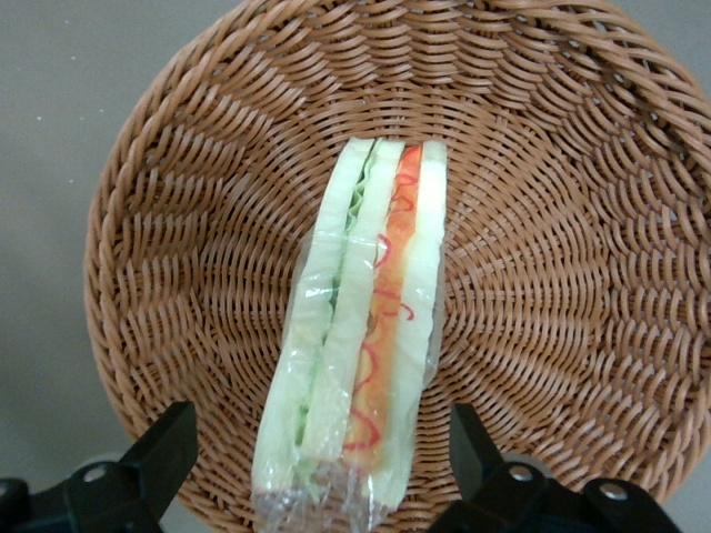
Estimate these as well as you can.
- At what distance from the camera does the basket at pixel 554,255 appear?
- 21.8 cm
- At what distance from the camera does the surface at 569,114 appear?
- 19.4 cm
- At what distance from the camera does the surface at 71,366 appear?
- 26.5 cm
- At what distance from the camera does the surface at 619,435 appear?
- 21.0 cm
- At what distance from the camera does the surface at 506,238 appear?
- 22.0 cm
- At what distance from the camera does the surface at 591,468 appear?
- 21.3 cm
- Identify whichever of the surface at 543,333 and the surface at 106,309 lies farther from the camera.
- the surface at 543,333
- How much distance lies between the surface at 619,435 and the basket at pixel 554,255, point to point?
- 9.3 cm
